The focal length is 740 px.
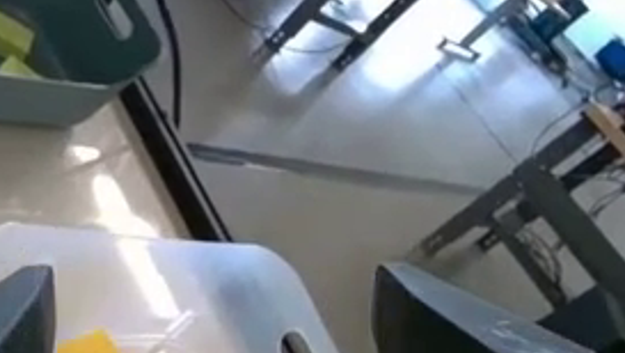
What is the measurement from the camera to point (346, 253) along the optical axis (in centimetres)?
255.6

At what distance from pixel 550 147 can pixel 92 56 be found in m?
2.487

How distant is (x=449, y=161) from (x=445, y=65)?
137.0cm

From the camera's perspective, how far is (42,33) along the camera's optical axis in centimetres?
51.6

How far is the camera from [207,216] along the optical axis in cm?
51.3

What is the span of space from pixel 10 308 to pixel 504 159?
186.83 inches

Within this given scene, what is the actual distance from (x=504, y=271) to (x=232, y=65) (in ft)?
4.855

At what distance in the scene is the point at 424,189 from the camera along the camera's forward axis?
11.417 ft

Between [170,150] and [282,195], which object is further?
[282,195]

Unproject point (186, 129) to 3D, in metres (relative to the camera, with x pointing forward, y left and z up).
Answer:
(2.320, 0.398, 0.148)

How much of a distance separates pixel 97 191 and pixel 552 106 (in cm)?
547.1

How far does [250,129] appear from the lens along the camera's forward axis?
2649mm

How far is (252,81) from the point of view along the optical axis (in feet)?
9.566

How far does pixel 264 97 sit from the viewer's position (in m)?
2.905

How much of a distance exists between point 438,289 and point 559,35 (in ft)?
18.229

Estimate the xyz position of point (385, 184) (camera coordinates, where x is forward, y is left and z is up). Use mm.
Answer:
(3178, -282, -32)

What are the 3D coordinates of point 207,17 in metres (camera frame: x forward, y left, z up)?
(3.011, 0.431, 0.646)

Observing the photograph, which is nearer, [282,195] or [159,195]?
[159,195]

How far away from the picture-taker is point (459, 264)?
3.118 meters

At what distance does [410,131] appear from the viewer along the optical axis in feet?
12.653
